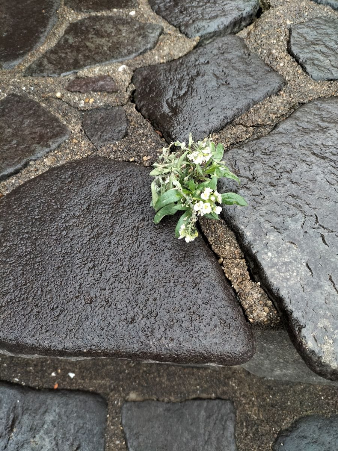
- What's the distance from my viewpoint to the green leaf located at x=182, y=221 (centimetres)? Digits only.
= 66.0
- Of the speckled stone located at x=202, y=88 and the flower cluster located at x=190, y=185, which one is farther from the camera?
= speckled stone
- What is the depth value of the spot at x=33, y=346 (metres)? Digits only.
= 0.648
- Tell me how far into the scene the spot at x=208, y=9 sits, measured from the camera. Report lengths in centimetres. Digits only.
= 87.1
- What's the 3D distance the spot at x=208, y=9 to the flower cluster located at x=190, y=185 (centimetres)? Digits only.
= 34.5
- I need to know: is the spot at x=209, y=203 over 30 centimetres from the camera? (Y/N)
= Y.
